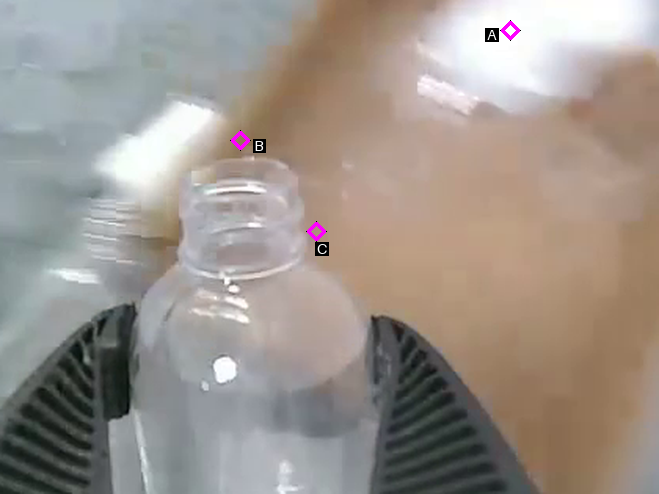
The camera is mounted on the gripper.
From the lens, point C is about 26.6 centimetres away.
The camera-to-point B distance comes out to 26.4 centimetres.
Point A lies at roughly 30.6 centimetres from the camera.
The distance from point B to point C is 4.5 centimetres.
